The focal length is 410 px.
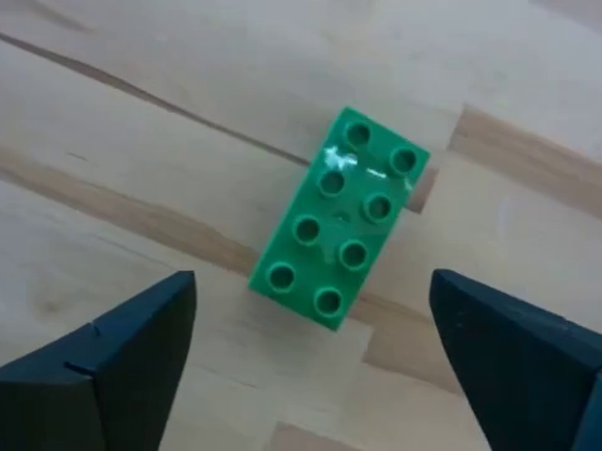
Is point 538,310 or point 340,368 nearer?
point 538,310

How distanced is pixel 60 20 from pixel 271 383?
0.482ft

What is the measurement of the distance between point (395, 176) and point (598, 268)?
9.4 cm

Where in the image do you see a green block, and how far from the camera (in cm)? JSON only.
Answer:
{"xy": [340, 219], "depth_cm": 12.5}

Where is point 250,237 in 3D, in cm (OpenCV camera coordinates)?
(-1.8, 0.4, 14.4)

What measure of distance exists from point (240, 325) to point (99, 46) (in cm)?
10.9

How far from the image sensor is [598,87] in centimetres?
15.4

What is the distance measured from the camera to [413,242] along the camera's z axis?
0.491ft

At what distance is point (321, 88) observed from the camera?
14.4cm

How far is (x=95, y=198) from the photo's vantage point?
0.139 metres

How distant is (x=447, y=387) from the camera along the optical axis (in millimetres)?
153

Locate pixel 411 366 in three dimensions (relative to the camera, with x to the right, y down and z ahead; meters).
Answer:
(0.040, 0.052, 0.151)

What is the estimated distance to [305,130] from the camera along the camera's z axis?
145mm

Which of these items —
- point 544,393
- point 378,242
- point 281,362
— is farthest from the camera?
point 281,362

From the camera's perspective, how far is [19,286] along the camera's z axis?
0.452ft

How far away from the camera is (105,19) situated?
137 mm

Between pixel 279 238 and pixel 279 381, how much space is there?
57 mm

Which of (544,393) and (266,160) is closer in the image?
(544,393)
